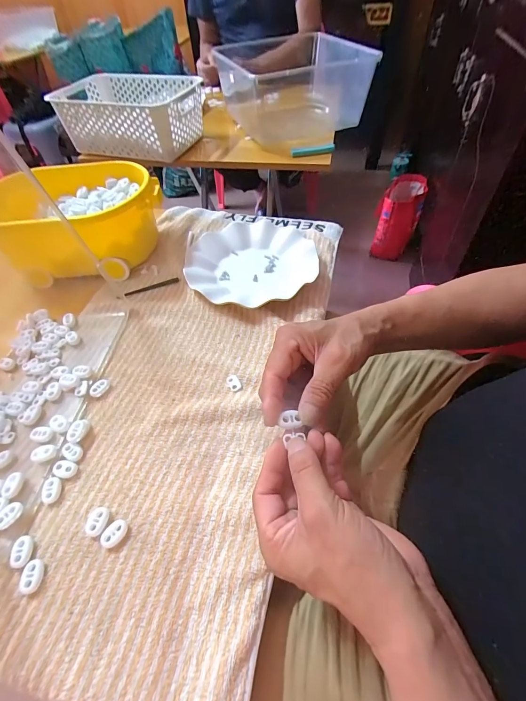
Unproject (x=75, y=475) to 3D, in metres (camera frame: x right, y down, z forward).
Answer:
(-0.175, 0.118, 0.312)

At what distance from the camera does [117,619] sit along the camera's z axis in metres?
0.245

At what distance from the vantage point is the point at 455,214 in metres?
1.189

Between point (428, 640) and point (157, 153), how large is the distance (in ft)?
2.822

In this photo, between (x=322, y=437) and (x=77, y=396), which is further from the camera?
(x=77, y=396)

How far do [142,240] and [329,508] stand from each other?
1.390 feet

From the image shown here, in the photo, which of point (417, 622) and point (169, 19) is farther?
point (169, 19)

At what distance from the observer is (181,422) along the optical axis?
1.113 feet

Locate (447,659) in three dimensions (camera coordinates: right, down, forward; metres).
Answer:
(0.094, 0.157, 0.169)

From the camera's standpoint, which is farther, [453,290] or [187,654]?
[453,290]

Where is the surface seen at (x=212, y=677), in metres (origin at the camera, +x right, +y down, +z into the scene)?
(-0.034, 0.217, 0.221)

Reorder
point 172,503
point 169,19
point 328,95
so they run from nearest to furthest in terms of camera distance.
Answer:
point 172,503 < point 328,95 < point 169,19

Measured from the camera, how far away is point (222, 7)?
114.2cm

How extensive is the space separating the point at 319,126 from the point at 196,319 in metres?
0.718

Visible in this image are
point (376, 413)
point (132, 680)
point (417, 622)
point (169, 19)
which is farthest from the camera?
point (169, 19)

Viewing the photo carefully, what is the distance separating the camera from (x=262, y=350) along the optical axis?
0.394 m

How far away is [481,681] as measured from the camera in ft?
0.588

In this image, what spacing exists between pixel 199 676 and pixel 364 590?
138 mm

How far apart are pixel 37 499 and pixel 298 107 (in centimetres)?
108.3

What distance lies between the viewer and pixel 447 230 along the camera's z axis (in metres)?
1.222

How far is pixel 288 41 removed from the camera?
934mm

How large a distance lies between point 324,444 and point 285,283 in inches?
9.70

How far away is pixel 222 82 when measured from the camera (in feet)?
3.066
